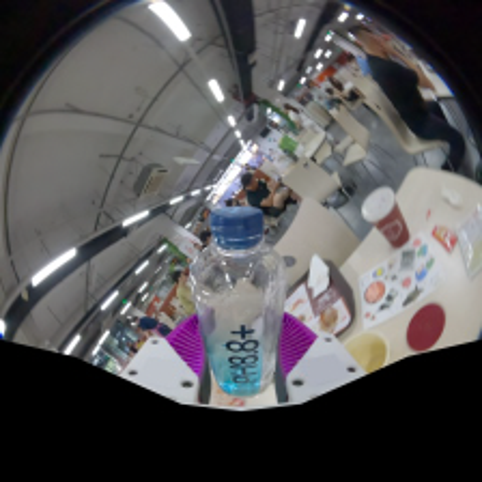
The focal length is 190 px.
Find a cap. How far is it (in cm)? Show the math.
Pixel: (233, 229)
Opposite edges: (211, 228), (261, 228)
Size in pixels = 261 - 211 = 50 px
True size: about 2.4 cm
Depth = focal length * true size / size in pixels = 190 * 2.4 / 50 = 9.1 cm
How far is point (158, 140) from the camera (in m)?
3.61
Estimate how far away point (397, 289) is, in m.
0.27
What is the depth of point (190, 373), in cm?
6.8
